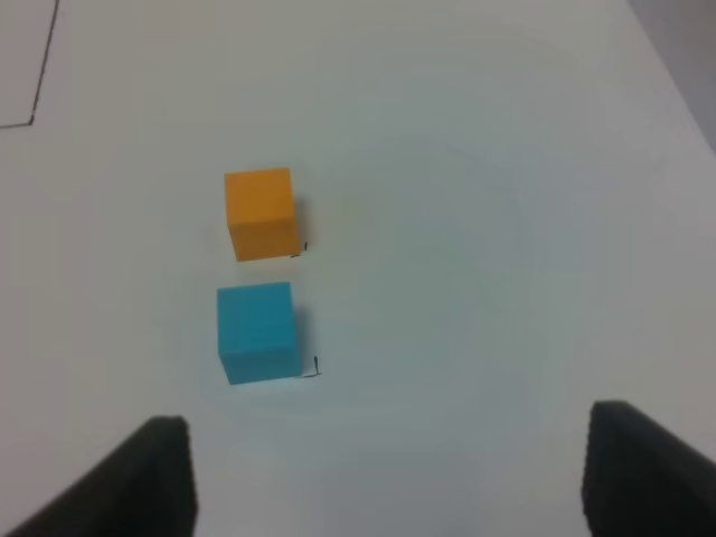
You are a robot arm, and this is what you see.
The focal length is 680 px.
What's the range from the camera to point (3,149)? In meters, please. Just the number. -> 0.486
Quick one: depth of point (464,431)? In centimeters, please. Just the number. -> 37.0
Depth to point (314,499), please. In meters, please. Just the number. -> 0.349
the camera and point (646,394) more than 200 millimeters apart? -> Yes
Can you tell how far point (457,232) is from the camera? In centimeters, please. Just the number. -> 44.7
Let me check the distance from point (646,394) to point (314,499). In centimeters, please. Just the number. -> 19.1
